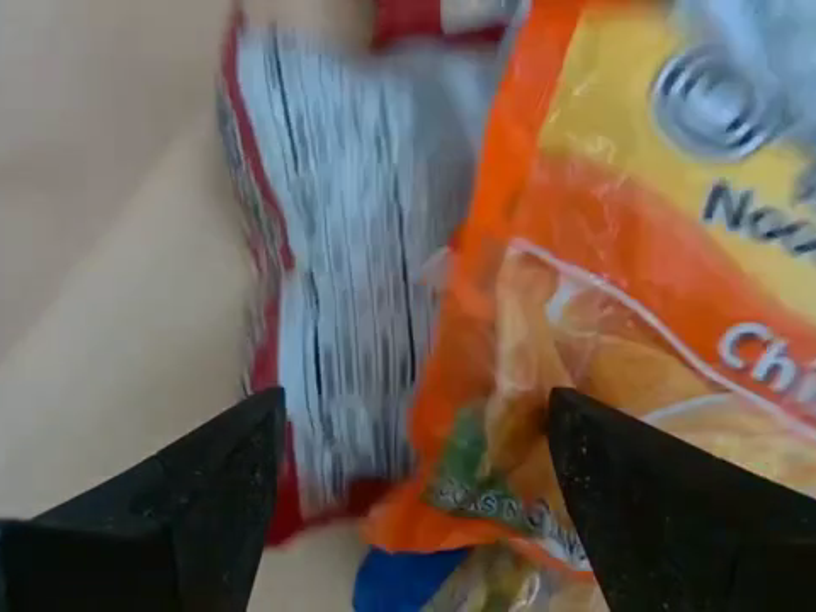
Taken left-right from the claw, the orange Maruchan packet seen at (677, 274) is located 2.1 in to the right.
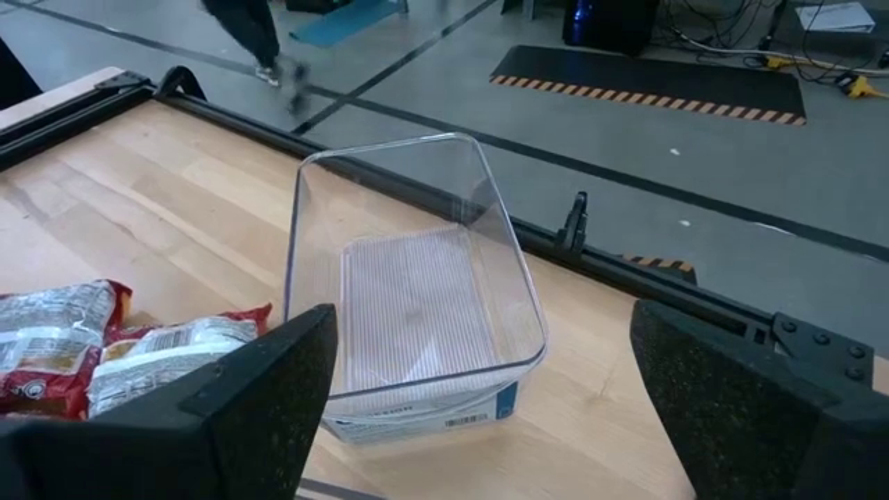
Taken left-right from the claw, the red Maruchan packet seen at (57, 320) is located 12.6 in to the left.
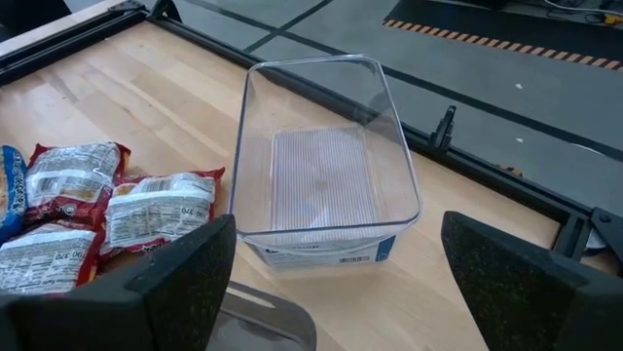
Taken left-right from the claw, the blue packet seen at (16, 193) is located 13.9 in to the left.
